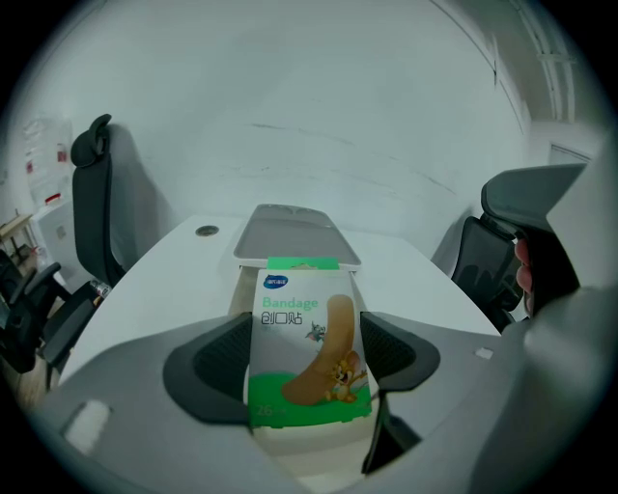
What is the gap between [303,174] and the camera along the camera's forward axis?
45.1cm

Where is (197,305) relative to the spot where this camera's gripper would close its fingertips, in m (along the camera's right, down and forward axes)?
(-0.189, 0.046, 0.083)

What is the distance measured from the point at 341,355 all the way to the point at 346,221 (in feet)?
1.752

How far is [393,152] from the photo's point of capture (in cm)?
44.5

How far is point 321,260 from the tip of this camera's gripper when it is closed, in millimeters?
41

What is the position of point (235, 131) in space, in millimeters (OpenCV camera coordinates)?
(-221, -341, 345)

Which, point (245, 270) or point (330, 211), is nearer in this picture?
point (245, 270)

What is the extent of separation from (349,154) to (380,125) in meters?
0.165

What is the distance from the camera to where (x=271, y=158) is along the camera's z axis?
16.16 inches

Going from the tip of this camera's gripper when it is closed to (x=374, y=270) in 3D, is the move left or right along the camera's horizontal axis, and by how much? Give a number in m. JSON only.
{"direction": "right", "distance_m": 0.170}

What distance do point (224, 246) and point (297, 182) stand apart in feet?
0.994

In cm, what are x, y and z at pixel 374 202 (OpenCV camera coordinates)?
(26.1, -17.0, 53.9)

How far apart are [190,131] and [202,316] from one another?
524mm

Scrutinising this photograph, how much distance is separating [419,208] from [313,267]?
736 millimetres

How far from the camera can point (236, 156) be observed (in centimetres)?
38.6

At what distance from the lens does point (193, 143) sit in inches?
13.02

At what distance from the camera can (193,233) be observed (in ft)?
1.138

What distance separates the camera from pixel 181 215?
43.8 cm

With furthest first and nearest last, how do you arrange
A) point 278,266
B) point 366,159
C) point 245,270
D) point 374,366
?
1. point 366,159
2. point 245,270
3. point 278,266
4. point 374,366

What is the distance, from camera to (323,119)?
0.367 meters

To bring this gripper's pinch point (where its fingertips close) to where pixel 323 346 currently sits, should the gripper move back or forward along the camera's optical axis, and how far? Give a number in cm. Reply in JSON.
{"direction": "back", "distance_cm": 3.5}

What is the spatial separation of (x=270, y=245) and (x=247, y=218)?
32.3cm

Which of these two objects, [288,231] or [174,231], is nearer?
[288,231]

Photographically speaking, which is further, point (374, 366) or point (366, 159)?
point (366, 159)

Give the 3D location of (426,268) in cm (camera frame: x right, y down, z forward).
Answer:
(41.5, 8.5, 42.8)

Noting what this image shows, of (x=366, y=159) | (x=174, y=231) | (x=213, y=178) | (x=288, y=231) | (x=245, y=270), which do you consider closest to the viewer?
(x=245, y=270)

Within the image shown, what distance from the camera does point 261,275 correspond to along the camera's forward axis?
0.100 meters
